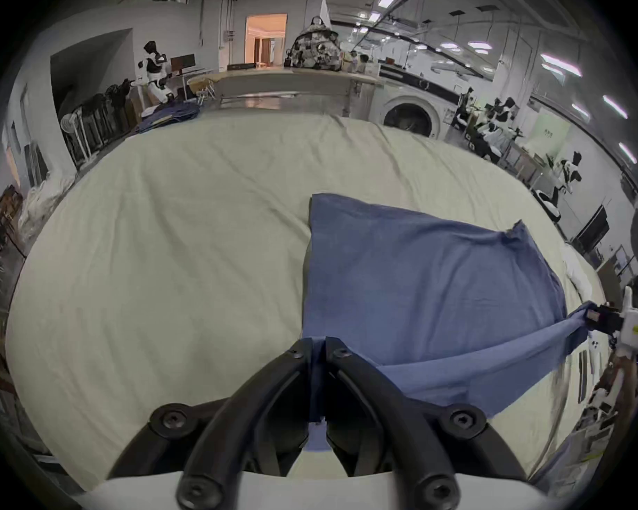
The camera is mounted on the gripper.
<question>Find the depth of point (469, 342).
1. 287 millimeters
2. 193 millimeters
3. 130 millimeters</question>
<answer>2</answer>
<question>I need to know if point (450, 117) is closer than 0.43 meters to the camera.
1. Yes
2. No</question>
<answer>2</answer>
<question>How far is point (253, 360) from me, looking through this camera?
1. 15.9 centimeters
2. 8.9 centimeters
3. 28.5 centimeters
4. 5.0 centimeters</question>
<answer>1</answer>
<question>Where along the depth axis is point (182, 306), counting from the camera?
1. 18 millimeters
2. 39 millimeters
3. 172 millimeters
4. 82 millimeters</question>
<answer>3</answer>
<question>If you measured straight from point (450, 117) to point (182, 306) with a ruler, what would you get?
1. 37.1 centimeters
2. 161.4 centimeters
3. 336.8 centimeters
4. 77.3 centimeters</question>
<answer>2</answer>
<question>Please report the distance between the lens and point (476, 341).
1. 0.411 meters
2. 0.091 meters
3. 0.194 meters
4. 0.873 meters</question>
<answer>3</answer>
